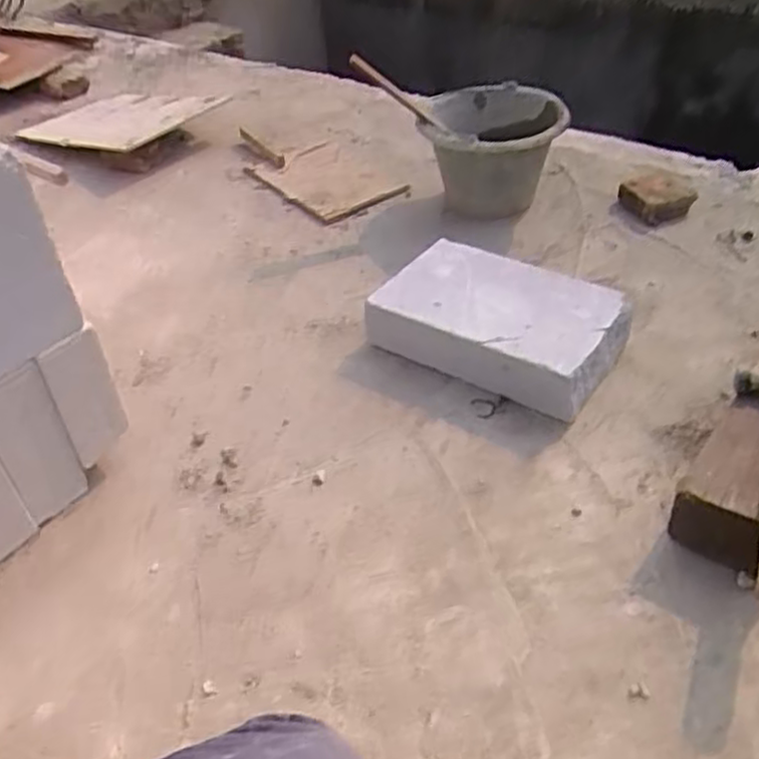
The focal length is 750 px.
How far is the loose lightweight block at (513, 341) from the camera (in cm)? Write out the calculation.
Edges: (389, 279), (611, 369)
Actual size ≈ 32.9 cm
Size in the image = √((611 - 389)² + (369 - 279)²) = 240 px
Distance = focal length × actual size / size in the image = 750 × 32.9 / 240 = 102.8 cm
